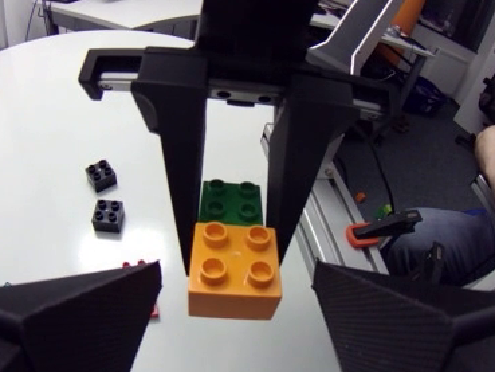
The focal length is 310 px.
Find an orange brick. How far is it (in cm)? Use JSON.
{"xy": [232, 269], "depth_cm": 11.1}
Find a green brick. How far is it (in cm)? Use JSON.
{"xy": [228, 202], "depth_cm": 13.7}
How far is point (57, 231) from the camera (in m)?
0.309
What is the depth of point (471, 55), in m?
2.349
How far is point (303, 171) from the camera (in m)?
0.119
